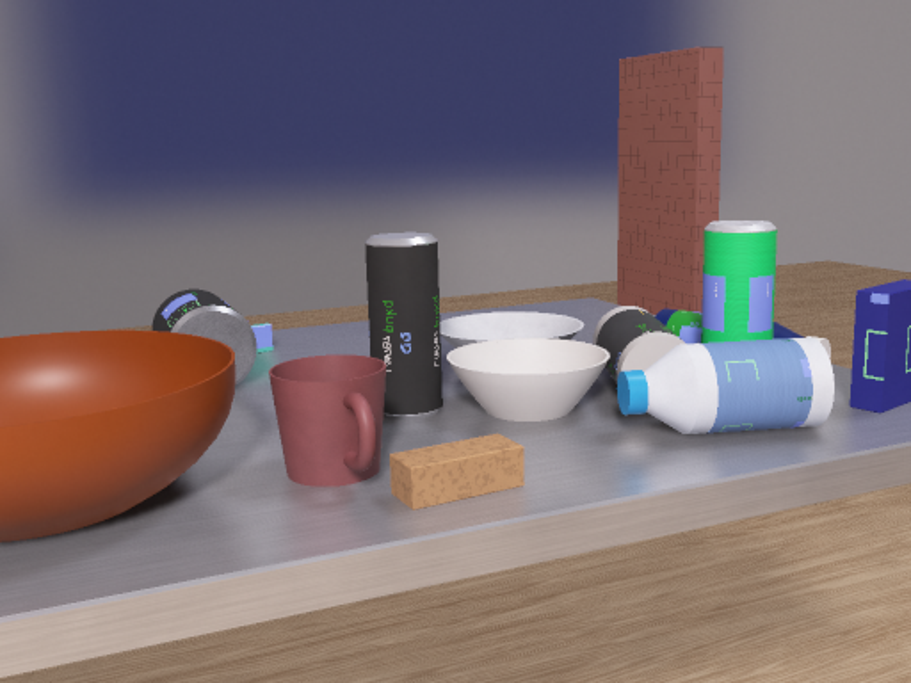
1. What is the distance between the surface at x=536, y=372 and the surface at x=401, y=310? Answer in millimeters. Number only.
137
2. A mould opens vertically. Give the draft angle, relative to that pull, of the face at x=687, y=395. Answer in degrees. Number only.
5
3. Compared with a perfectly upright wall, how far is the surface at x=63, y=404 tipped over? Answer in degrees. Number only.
40
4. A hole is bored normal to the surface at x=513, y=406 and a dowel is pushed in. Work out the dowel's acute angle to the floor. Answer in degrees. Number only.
37
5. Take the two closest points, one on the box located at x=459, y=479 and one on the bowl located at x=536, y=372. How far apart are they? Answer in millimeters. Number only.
81
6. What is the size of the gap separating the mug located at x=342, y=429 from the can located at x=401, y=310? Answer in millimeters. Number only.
73
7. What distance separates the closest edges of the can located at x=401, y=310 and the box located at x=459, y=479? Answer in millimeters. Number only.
127
